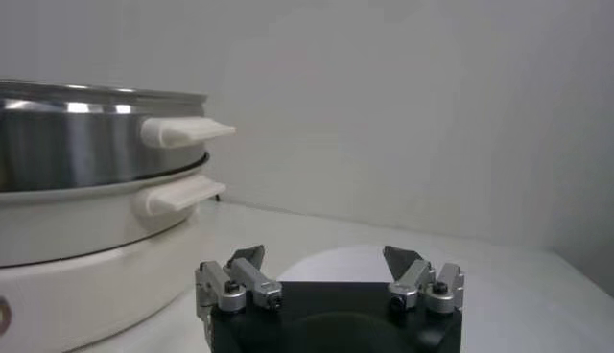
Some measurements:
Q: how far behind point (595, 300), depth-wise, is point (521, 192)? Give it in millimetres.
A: 132 millimeters.
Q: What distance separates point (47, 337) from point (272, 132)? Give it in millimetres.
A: 451 millimeters.
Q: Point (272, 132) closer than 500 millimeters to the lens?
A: No.
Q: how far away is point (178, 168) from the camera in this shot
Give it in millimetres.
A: 304 millimeters.
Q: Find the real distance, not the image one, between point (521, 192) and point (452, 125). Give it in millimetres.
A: 169 millimeters.
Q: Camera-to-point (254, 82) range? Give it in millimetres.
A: 607 millimeters.
